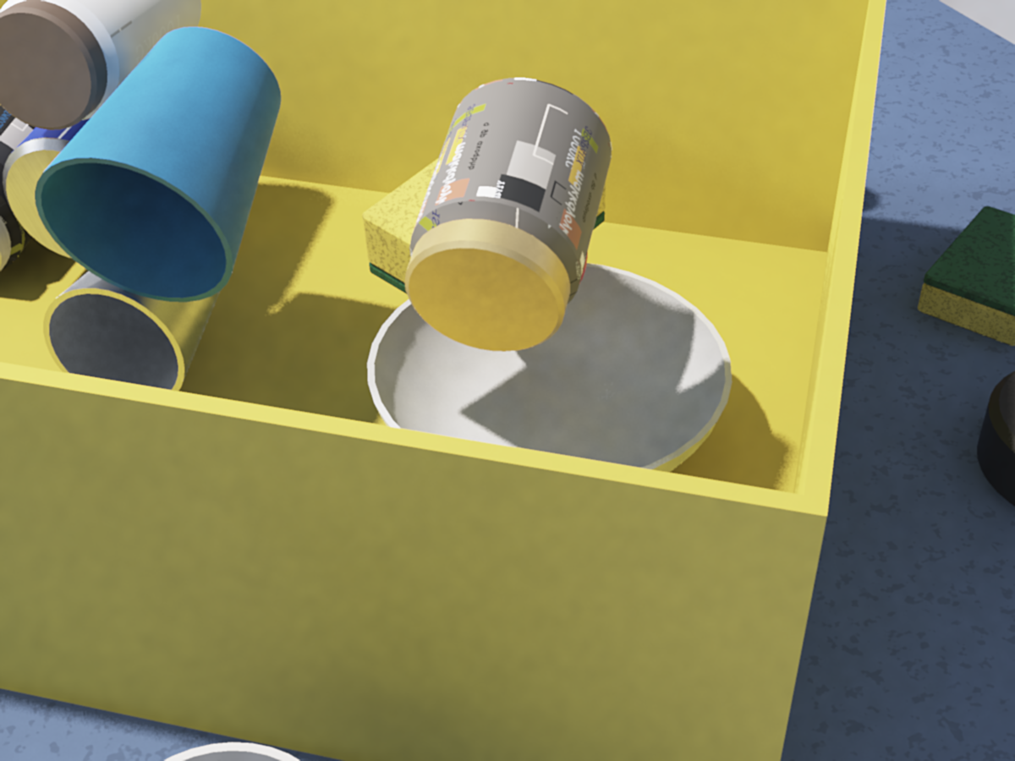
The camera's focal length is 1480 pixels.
Along the viewing direction, how far away is the cup at x=176, y=139?
It's 24.9 inches away.
What is the depth value of pixel x=300, y=170?
It's 35.1 inches away.
Report the point-to-point distance between pixel x=623, y=403 and the jar at x=508, y=215.
roughly 7.8 inches
is the jar at x=508, y=215 more distant from the lens than the bowl at x=570, y=386
(Y/N)
N
How far is pixel x=623, y=403 from me, looking through this camera?
About 28.7 inches.
